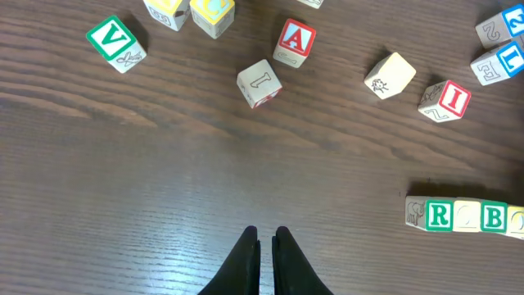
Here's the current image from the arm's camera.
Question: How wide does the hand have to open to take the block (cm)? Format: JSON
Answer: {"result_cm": 2.9}

